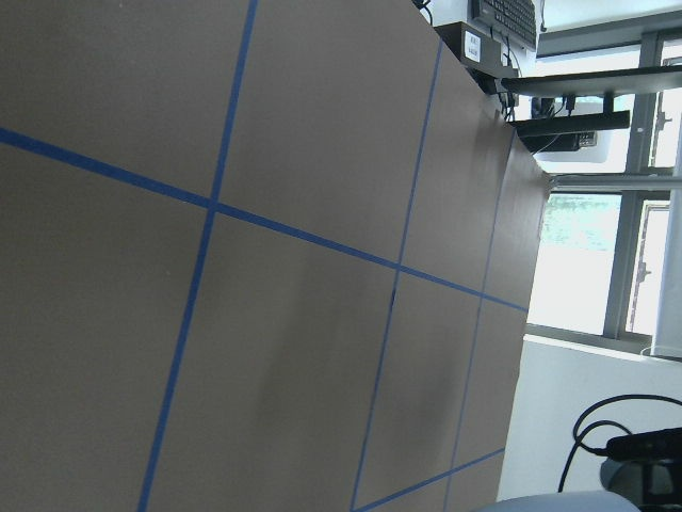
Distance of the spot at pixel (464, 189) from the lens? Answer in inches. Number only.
38.0
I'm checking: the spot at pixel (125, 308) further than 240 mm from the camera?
Yes
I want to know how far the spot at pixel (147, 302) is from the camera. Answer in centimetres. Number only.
44.8
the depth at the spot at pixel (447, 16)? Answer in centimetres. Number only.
106.2
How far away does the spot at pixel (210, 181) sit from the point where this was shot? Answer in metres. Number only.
0.490
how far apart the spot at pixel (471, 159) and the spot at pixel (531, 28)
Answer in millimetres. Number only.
677
